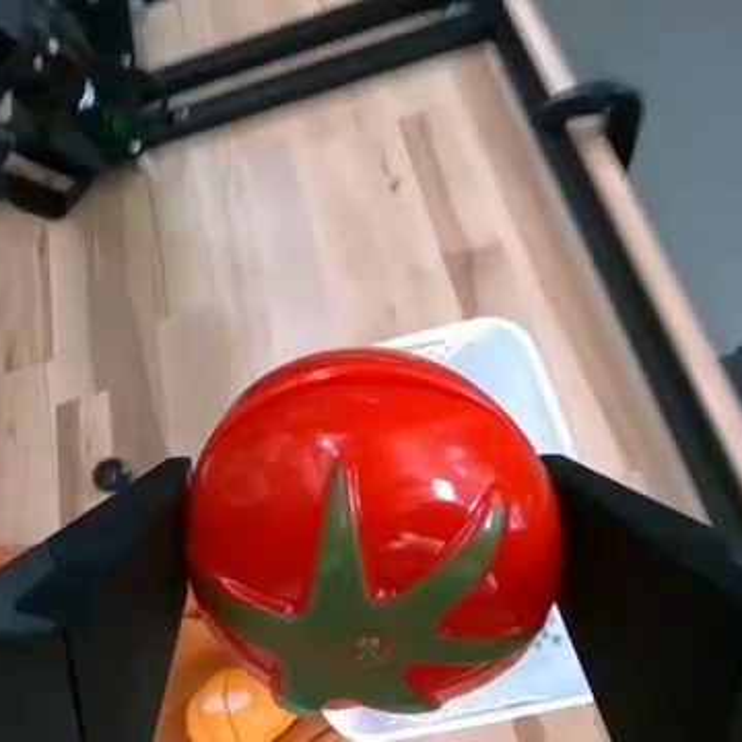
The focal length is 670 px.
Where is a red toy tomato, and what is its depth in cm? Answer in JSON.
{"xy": [376, 532], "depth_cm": 8.1}
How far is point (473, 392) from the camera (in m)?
0.09
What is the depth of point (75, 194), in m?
0.52
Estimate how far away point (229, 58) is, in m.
0.59
